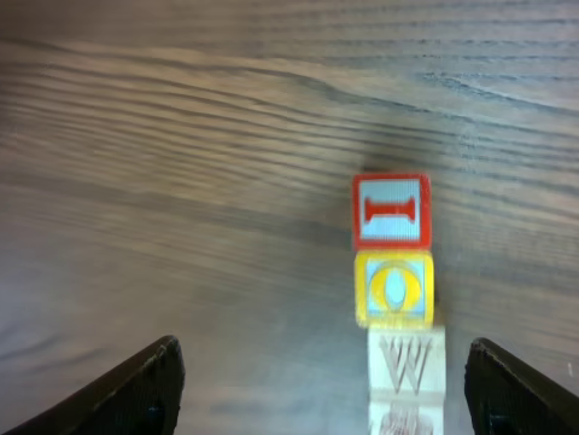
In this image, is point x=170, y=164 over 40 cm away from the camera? No.
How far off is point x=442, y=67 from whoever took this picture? Point x=442, y=67 sits about 16.4 cm away.
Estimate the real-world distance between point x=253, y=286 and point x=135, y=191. approx 8.2 cm
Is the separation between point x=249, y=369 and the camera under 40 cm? Yes.
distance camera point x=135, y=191 Maybe 21.6 cm.
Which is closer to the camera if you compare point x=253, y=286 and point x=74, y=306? It's point x=253, y=286.
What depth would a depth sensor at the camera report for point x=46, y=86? Depth: 22.4 cm.
